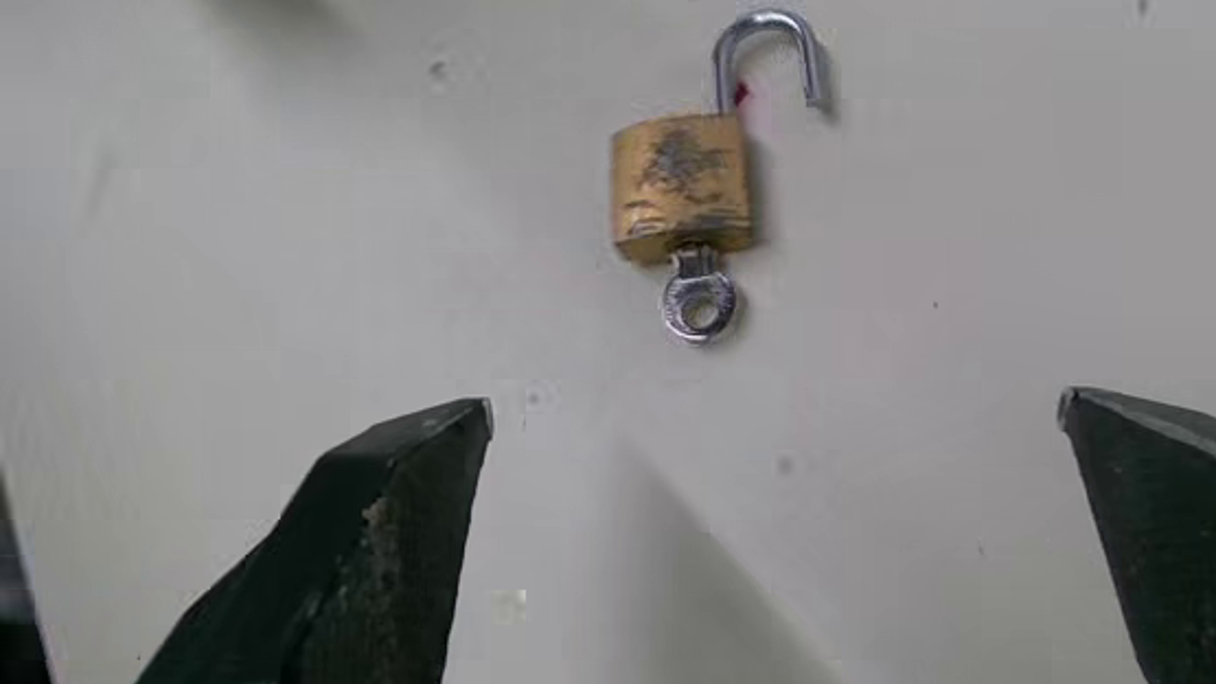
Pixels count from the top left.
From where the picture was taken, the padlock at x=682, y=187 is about 14 cm away.
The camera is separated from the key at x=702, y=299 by 14 cm.
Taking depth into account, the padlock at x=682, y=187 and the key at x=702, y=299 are 2 cm apart.
